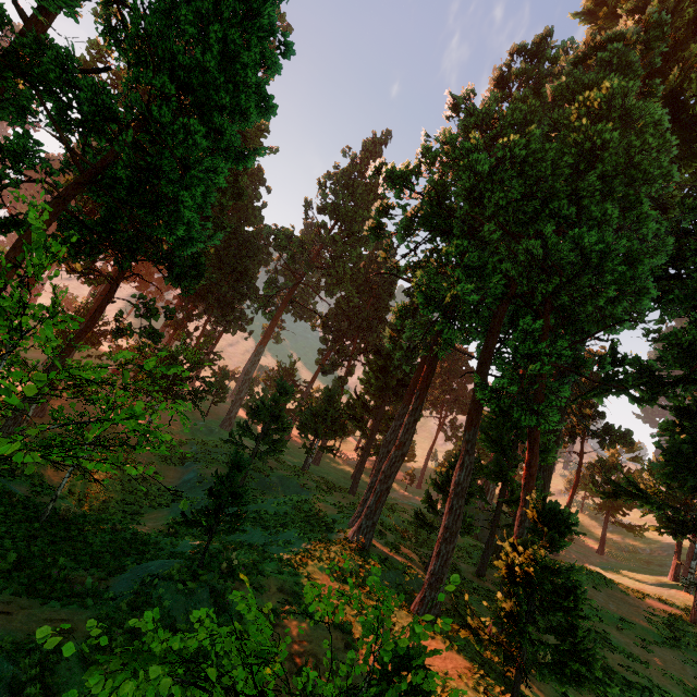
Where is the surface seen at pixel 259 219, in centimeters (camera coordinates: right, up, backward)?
(-1362, 1980, -5347)

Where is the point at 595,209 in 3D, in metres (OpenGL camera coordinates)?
(10.47, 5.90, -14.80)

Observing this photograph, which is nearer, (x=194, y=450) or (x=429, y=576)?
(x=429, y=576)

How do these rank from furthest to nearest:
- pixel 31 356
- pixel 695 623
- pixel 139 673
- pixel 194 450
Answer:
pixel 31 356
pixel 194 450
pixel 695 623
pixel 139 673

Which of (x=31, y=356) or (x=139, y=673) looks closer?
(x=139, y=673)

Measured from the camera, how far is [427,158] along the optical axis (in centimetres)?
1681

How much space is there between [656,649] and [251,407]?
2680cm

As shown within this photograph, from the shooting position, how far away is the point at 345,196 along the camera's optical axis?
44031 millimetres

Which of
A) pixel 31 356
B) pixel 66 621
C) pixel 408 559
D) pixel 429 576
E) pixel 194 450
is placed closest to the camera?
pixel 66 621

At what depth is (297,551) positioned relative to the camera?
1562 centimetres

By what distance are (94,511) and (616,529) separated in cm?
7135

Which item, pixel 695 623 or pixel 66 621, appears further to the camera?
pixel 695 623

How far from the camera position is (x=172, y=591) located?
9.55m

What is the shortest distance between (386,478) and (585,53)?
2572 cm

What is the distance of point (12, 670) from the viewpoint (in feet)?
20.1

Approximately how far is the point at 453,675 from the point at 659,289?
2569 cm

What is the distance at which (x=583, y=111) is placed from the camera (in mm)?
15219

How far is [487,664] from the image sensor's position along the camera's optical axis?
1177 centimetres

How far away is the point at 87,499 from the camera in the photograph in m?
21.0

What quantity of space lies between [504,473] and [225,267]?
40.5m

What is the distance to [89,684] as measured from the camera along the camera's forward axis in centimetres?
280

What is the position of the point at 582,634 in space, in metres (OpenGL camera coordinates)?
(5.92, -7.25, -8.84)

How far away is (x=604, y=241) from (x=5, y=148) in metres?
22.3
